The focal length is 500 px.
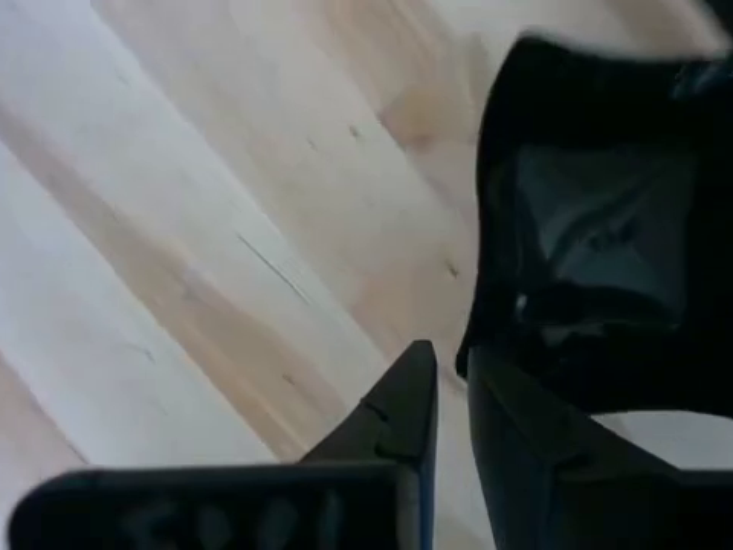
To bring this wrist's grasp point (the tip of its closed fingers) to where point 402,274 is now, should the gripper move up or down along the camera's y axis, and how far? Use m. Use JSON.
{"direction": "up", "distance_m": 0.020}

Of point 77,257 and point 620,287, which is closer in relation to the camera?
point 620,287

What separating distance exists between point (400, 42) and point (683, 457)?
0.158m

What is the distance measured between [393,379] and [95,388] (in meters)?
0.115

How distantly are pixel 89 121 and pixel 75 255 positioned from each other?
0.040 m

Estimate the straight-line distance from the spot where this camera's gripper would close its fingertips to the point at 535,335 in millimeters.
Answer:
40

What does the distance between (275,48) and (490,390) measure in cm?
11.9

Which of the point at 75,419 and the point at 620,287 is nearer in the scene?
the point at 620,287

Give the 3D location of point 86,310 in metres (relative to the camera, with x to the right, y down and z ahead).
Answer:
(-0.084, 0.011, 0.158)

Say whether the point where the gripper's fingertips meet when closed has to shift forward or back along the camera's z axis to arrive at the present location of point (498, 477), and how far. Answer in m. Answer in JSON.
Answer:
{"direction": "back", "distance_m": 0.027}

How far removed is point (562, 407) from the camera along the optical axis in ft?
0.239

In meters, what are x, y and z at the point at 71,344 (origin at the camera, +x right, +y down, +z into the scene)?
(-0.090, 0.021, 0.158)

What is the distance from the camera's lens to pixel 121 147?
15.4 cm

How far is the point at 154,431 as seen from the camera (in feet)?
0.521

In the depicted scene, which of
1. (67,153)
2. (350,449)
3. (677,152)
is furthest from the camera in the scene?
(67,153)

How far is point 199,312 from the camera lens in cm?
15.6

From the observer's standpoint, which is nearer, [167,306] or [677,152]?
[677,152]

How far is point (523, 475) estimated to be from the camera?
6.9 cm

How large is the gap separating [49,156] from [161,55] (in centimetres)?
4.5

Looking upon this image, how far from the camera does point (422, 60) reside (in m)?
0.146

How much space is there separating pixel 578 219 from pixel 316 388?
0.093 metres

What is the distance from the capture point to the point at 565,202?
134mm

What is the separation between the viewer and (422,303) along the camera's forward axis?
15.1 centimetres

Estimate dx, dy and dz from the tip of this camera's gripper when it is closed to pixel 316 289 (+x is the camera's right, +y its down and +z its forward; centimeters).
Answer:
(-3.5, -1.6, 4.5)

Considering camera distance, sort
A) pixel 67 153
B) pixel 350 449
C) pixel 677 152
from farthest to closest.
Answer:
pixel 67 153 → pixel 677 152 → pixel 350 449

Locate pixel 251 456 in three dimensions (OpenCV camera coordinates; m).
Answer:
(-0.036, 0.057, 0.158)

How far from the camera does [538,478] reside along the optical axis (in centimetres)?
6.2
